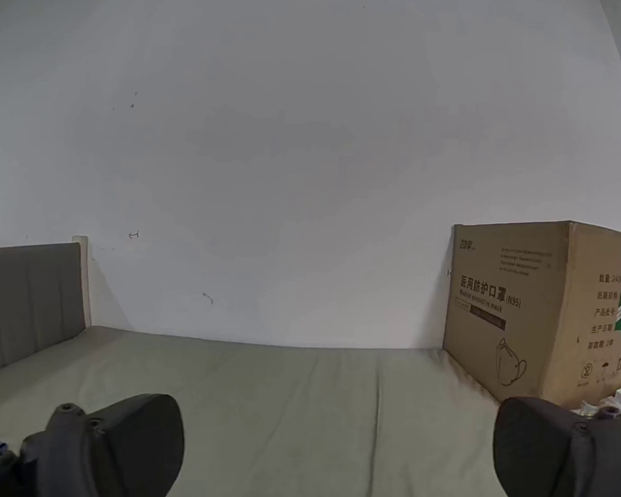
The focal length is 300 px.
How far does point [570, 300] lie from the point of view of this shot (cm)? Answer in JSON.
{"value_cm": 48.2}
